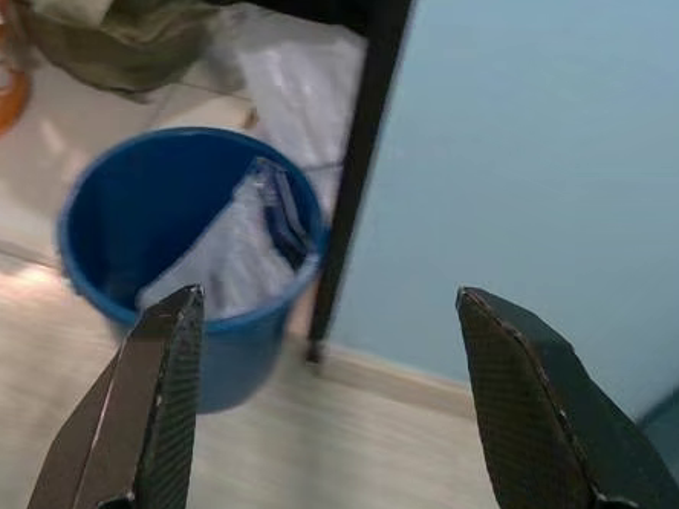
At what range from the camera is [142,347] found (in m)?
0.087

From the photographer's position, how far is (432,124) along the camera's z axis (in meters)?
0.553

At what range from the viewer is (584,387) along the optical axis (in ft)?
0.277

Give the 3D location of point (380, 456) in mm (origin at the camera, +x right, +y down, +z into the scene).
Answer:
(52, 270, 853)

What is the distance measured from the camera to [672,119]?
0.498m

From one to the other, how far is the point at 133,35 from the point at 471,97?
710mm

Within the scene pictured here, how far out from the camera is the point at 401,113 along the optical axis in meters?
0.552

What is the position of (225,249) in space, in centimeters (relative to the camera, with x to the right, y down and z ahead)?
(-15.3, -0.6, 82.2)

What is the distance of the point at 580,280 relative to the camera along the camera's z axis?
0.652m

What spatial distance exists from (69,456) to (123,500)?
0.010 meters

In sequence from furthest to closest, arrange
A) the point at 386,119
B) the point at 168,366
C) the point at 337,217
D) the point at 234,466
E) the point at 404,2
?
the point at 234,466 > the point at 337,217 > the point at 386,119 > the point at 404,2 > the point at 168,366

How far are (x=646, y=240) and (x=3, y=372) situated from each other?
805 mm

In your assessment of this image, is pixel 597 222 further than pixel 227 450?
No

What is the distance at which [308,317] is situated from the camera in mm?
924

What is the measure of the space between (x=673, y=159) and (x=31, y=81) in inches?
46.19

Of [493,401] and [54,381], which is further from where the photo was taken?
[54,381]

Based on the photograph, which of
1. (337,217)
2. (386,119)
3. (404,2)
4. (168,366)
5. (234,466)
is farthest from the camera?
(234,466)

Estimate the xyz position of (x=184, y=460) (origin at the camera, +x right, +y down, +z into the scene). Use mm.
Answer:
(-21, 29, 85)

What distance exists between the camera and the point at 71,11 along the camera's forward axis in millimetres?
915

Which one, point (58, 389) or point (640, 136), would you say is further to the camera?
point (58, 389)

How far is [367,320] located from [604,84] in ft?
1.353

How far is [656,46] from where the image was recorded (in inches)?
17.95

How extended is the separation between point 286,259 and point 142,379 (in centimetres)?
65.5
